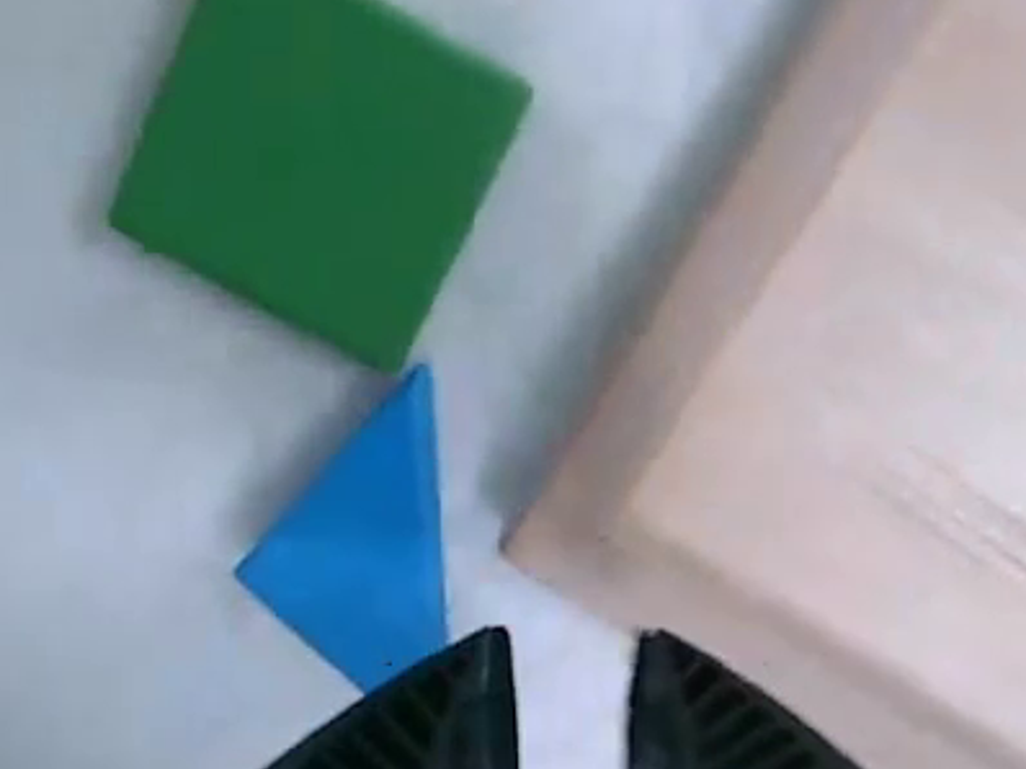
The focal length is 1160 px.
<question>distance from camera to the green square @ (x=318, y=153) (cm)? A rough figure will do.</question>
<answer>About 13 cm.</answer>
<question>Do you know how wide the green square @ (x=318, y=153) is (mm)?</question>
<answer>About 36 mm.</answer>
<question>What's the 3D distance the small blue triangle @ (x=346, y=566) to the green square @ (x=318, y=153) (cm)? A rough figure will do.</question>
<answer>About 5 cm.</answer>
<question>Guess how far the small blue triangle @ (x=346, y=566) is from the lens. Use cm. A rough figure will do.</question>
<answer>About 14 cm.</answer>
